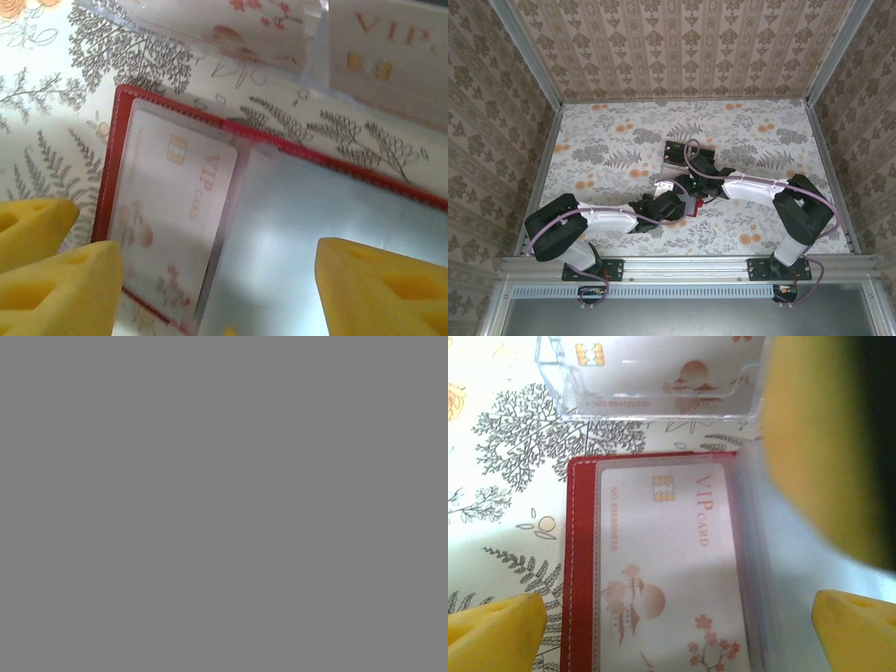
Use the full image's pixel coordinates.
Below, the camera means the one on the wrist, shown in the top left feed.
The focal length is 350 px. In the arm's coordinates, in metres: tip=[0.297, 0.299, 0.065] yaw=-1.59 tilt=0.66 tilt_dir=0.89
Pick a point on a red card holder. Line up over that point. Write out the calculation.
Red card holder: at (119, 143)
Where the gripper would land: (283, 207)
Error right in the picture ≈ -0.085 m
Error up in the picture ≈ 0.022 m
Picture right, in the arm's axes = (cos(yaw), sin(yaw)) = (cos(-1.59), sin(-1.59)) = (-0.019, -1.000)
Picture up, in the arm's axes = (-sin(yaw), cos(yaw)) = (1.000, -0.019)
Move = error right · picture right + error up · picture up = -0.085 · (-0.019, -1.000) + 0.022 · (1.000, -0.019) = (0.024, 0.085) m
Target = tip + move = (0.297, 0.299) + (0.024, 0.085) = (0.321, 0.384) m
Length of the move = √(0.024² + 0.085²) = 0.088 m
Lined up to begin with (within 0.02 m)? 0.088 ≥ 0.02, so no
